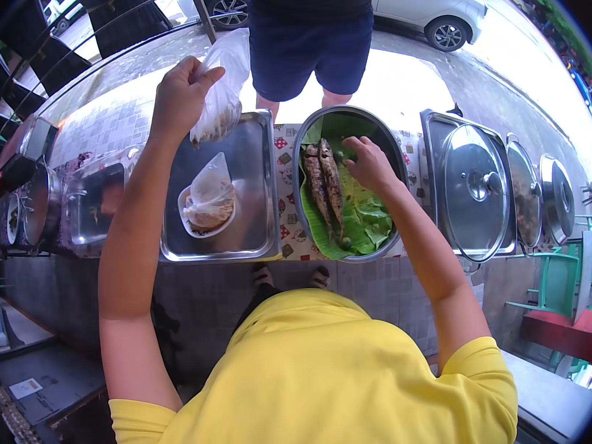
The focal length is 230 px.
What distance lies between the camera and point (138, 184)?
187 millimetres

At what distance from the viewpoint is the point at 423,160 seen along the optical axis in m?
0.499

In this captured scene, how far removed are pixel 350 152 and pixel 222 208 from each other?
0.885 ft

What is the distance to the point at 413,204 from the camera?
0.333m

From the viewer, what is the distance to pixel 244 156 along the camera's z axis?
0.564 meters

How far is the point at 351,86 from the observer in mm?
736

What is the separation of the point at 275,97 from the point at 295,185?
0.384 meters

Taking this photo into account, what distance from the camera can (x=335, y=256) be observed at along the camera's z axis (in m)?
0.421

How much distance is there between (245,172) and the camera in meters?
0.574

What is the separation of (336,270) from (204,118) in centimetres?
120.9

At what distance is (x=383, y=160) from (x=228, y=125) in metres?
0.262

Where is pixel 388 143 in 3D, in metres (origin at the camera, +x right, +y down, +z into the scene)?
(0.219, -0.186, 0.486)

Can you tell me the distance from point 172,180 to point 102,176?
33.0 centimetres

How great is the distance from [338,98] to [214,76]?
0.709m

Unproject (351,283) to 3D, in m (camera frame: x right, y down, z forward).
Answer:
(0.336, 0.370, 1.318)

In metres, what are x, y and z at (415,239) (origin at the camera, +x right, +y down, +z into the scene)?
(0.181, 0.025, 0.311)

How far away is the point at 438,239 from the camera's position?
0.294 m

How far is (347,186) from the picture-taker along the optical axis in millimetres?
499
